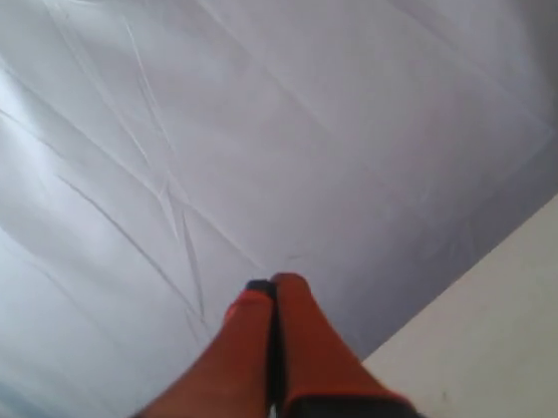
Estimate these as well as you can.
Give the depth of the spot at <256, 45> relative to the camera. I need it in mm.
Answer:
739mm, roughly.
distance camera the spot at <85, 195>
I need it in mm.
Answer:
The camera is 840mm from the spot at <85, 195>.
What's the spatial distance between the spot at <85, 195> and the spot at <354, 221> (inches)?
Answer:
That's roughly 17.9in.
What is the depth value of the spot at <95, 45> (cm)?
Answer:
That's 75.6cm.
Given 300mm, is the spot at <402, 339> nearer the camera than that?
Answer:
No
